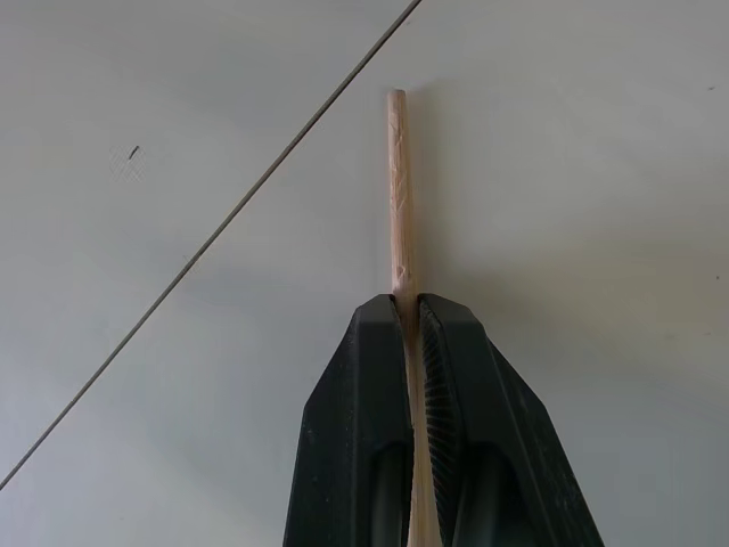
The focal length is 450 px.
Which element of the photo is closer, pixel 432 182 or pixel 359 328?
pixel 359 328

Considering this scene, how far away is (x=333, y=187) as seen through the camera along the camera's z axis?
111mm

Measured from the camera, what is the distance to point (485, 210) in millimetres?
102

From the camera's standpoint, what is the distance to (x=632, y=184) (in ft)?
0.321

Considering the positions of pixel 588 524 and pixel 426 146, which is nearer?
pixel 588 524

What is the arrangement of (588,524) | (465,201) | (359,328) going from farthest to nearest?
(465,201)
(359,328)
(588,524)

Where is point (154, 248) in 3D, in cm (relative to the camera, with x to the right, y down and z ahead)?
(-5.6, -0.7, 12.1)

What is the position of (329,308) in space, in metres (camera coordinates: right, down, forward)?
(-0.008, 0.008, 0.107)

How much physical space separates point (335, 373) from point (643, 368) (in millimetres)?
68

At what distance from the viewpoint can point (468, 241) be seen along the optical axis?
0.334 feet

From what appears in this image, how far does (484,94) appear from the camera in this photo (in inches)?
4.15

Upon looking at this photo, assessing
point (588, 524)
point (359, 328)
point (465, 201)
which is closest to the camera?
point (588, 524)

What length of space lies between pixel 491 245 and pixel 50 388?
12.5 centimetres

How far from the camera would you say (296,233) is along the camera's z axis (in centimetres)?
11.2

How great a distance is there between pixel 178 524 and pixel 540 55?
14.5 cm

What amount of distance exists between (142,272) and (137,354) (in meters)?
0.022

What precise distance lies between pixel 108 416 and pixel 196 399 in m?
0.027

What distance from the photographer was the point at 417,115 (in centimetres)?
10.8

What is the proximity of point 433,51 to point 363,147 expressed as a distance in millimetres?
29

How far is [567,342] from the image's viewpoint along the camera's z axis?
3.81 inches

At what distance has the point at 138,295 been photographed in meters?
0.121

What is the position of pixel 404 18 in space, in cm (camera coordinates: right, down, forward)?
(1.1, -6.5, 11.2)

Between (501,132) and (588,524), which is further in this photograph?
(501,132)
